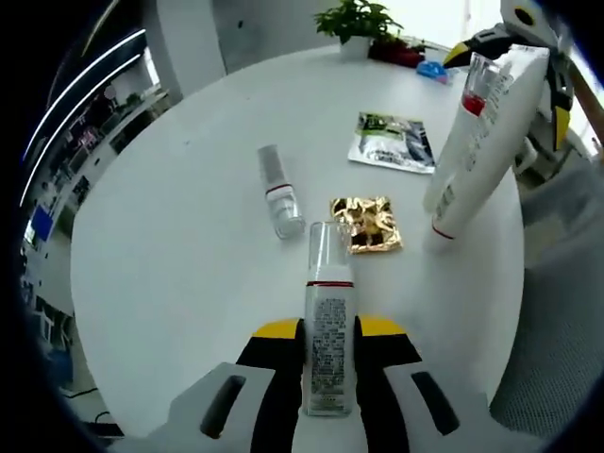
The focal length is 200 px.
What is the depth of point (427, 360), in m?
0.121
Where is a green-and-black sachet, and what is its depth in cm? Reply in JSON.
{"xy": [394, 142], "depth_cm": 25.2}
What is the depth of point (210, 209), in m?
0.214
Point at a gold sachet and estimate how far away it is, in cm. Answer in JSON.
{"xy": [366, 224], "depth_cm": 18.7}
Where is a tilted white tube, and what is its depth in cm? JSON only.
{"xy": [472, 160], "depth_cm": 8.6}
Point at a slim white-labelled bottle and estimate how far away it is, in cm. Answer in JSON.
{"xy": [328, 354], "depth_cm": 8.9}
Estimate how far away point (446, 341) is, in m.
0.127
